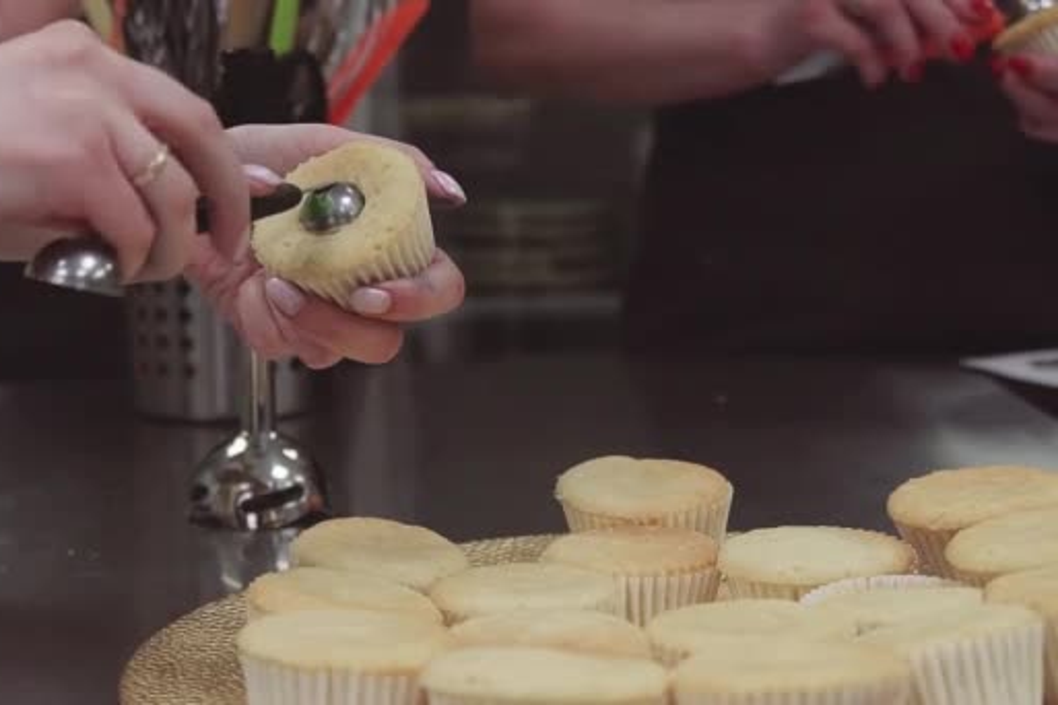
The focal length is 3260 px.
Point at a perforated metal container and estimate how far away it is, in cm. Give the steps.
Position in the image: (196, 359)
Edge pixels: (128, 318), (298, 413)
Size in the image = √((298 - 128)² + (413 - 318)²) = 195 px
Actual size ≈ 10.4 cm
Depth = focal length · actual size / size in the image = 3260 · 10.4 / 195 = 173.9 cm
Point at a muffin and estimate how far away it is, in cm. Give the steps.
Position in the image: (741, 627)
Edge pixels: (648, 633), (850, 619)
Size in the image = √((850 - 648)² + (633 - 619)²) = 202 px
Actual size ≈ 7.1 cm
Depth = focal length · actual size / size in the image = 3260 · 7.1 / 202 = 114.6 cm
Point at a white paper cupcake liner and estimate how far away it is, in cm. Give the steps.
Position in the image: (673, 520)
Edge pixels: (566, 520), (729, 516)
Size in the image = √((729 - 566)² + (520 - 516)²) = 163 px
Actual size ≈ 6.5 cm
Depth = focal length · actual size / size in the image = 3260 · 6.5 / 163 = 130.0 cm
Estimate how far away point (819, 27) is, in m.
1.824
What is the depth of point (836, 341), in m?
1.997
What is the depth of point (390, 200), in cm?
130.8
